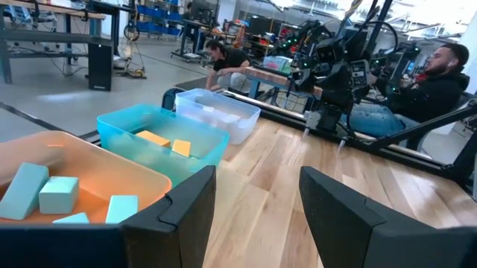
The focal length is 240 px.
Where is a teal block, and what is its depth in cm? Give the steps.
Location: (123, 203)
Endpoints: (108, 209), (137, 209)
Span in the image = 137 - 108 = 29 px
Physical span ≈ 2.9 cm
Depth = focal length * physical span / span in the image = 240 * 2.9 / 29 = 24.0 cm
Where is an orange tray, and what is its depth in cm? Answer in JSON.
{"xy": [112, 176], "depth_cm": 29.8}
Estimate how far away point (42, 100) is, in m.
2.536
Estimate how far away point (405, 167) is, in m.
0.663
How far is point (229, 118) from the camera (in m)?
0.526
